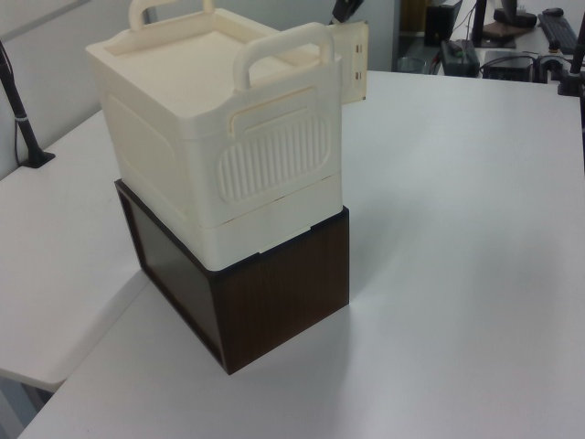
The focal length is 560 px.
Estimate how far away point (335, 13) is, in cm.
103.1
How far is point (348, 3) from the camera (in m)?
0.986
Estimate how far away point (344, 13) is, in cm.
101.2
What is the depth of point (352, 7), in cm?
102.9
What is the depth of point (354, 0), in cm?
100.9
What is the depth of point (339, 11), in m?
1.030
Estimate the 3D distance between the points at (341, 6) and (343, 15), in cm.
1.7
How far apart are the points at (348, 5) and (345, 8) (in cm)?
1.4
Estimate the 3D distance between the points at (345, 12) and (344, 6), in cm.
1.3
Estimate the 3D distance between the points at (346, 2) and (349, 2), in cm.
0.5
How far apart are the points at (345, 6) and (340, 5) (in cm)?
1.5
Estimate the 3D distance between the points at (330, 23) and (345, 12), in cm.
6.7
